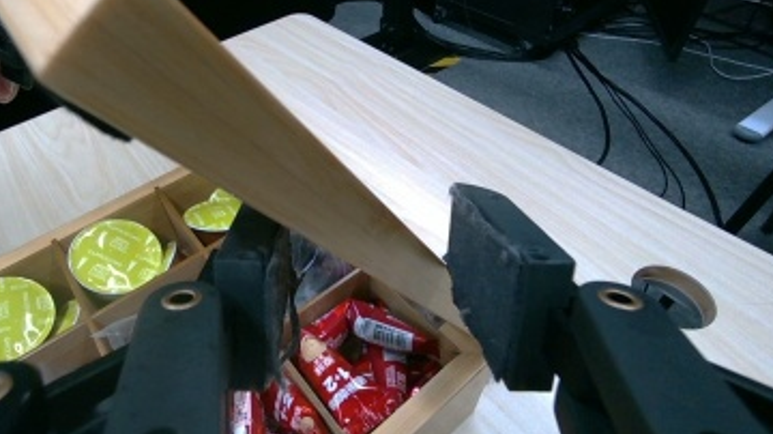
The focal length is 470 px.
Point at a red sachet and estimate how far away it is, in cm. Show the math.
Location: (376, 325)
Edge pixels: (348, 311), (436, 356)
Size in the image = √((436 - 348)² + (356 - 311)²) = 99 px
Real size ≈ 5.1 cm
Depth = focal length · real size / size in the image = 470 · 5.1 / 99 = 24.2 cm
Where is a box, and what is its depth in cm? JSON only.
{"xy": [155, 205], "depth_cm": 31.8}
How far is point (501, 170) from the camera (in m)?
0.414
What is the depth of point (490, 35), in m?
1.750
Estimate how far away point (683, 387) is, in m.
0.050
